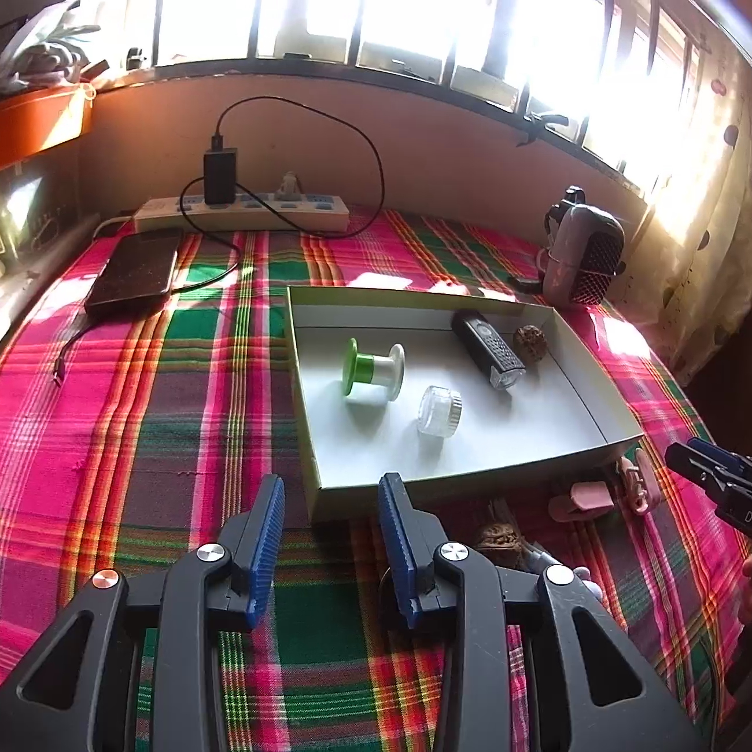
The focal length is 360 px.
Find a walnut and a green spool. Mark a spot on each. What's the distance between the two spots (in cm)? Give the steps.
Walnut: at (530, 343), depth ~ 25.2 cm
Green spool: at (371, 371), depth ~ 20.1 cm
Difference in the image plane ~ 14.0 cm
Depth difference = 25.2 - 20.1 = 5.1 cm
Total distance = sqrt(difference in the image plane**2 + depth difference**2) = sqrt(14.0**2 + 5.1**2) = 14.9 cm
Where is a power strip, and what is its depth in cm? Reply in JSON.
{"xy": [243, 212], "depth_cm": 35.9}
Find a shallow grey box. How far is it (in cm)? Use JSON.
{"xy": [504, 472], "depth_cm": 15.4}
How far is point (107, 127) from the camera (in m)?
0.324
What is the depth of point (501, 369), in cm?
22.3
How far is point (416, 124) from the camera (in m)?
0.397
